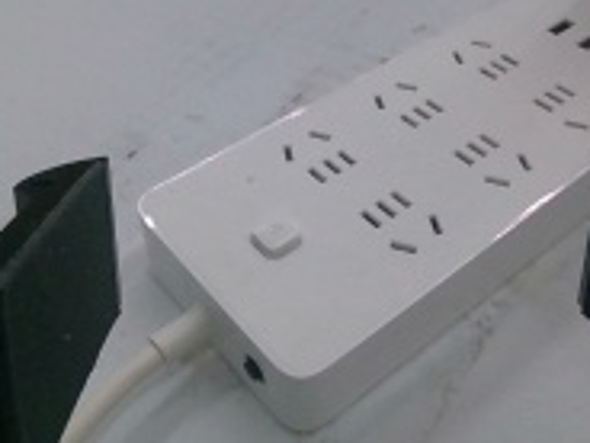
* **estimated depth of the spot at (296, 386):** 7.1in
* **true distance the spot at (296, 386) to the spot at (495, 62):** 6.1in
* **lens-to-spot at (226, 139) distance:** 11.2in
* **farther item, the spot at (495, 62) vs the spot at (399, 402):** the spot at (495, 62)
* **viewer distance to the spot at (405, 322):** 7.7in
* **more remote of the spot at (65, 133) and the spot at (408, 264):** the spot at (65, 133)
